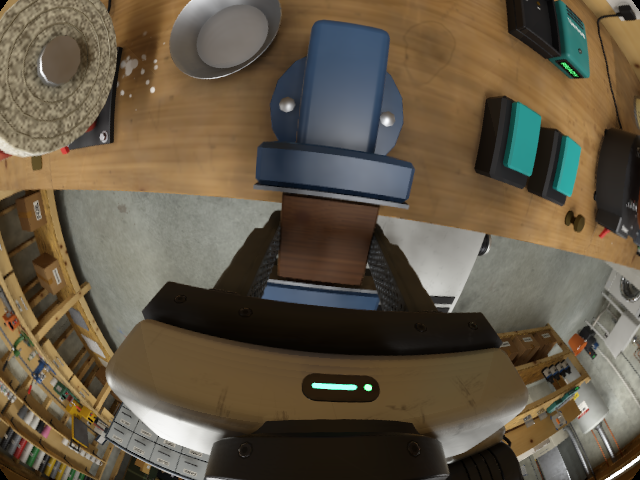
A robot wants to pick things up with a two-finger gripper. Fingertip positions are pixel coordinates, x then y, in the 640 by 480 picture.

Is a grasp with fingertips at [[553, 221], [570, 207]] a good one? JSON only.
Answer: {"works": false, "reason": "slips"}

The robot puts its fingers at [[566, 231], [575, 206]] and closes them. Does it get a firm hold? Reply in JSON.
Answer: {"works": true}

